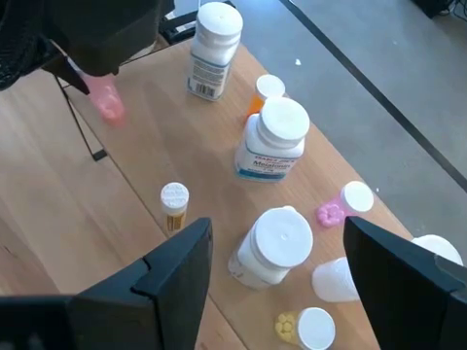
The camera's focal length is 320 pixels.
Tell me whether the white bottle at (x=220, y=19) is left or right of the end effector.
Pretty sure it's left.
Tell me whether the pink vial at (x=354, y=200) is left or right of the end effector.
Pretty sure it's right.
how far the small amber vial at (x=269, y=84) from gripper fingers
0.203 m away.
Wrist camera view: which way, up or down, to aim the gripper at the white bottle at (x=220, y=19)?
Camera frame says up.
What is the forward (approach-axis) distance from the jaw tips to the white bottle at (x=220, y=19)?
Estimated 0.196 m.
How much reach is still needed along the approach axis to get level with the pink vial at (x=354, y=200)?
Around 0.136 m forward.
